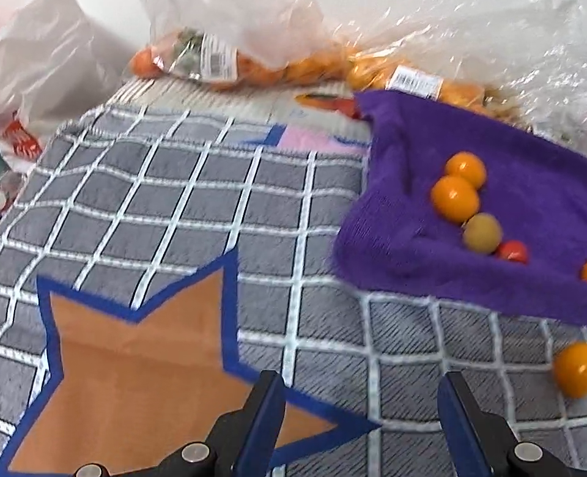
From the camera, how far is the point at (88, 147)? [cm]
28.0
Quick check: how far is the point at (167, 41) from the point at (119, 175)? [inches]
6.5
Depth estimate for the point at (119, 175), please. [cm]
26.3
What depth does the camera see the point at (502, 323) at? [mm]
203
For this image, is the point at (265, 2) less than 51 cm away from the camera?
yes
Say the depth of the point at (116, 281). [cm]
20.0
